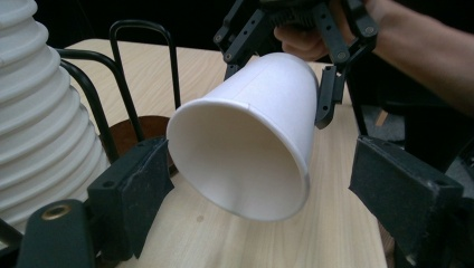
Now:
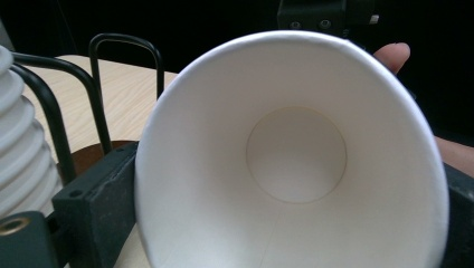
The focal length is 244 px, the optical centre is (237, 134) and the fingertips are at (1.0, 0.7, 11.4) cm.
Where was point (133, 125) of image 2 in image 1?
[155, 101]
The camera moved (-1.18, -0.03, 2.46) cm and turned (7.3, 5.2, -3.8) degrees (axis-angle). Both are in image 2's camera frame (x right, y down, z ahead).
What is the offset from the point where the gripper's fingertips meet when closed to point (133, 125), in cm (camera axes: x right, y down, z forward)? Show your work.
Match in image 1: (155, 101)
Lens distortion: small
Corrected for the turn = (155, 101) rotated by (-7.3, -5.2, 3.8) degrees = (132, 125)
Shift in x = 132 - 133 = -1 px, too small to triangulate
Estimated depth ≈ 33.3 cm
Right of the camera = (x - centre x) · depth / focal length = (133 - 237) · 33.3 / 244 = -14.2 cm
Down from the camera = (y - centre y) · depth / focal length = (125 - 134) · 33.3 / 244 = -1.2 cm
Offset = (right, down, depth) - fingertips = (-14.2, -1.2, 33.3) - (1.0, 0.7, 11.4) = (-15.2, -1.9, 21.9) cm
Would the fingertips close on that exact spot? no
